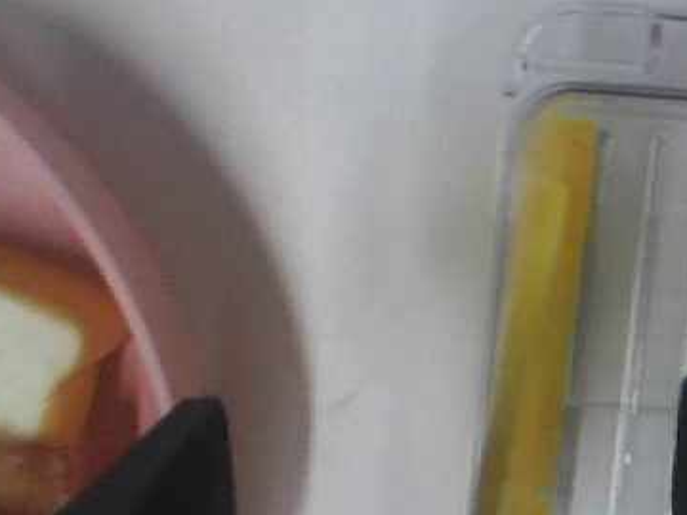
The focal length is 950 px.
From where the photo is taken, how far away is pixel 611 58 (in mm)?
180

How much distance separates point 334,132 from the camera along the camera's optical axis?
0.20 metres

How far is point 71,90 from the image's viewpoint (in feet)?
0.68

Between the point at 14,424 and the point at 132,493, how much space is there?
0.10m

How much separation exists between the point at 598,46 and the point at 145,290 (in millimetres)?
99

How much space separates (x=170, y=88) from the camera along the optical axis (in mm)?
201

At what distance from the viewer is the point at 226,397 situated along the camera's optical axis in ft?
0.69

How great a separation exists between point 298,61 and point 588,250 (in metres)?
0.07

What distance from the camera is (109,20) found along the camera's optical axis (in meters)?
0.20

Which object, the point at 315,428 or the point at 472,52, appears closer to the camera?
the point at 472,52

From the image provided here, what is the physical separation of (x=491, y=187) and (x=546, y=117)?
18 mm

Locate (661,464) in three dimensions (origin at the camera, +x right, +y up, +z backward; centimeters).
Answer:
(6.5, -4.2, -19.2)

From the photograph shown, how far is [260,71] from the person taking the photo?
0.20 meters

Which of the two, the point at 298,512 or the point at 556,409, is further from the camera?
the point at 298,512

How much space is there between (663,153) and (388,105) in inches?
2.18

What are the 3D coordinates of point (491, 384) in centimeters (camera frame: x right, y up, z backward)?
(3.1, -2.6, -19.7)

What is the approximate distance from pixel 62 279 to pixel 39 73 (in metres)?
0.04

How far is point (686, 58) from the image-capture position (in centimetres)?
17.7

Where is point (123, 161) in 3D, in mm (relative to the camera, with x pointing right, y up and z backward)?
(-46, 20, -206)

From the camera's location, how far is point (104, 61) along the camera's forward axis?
203 mm
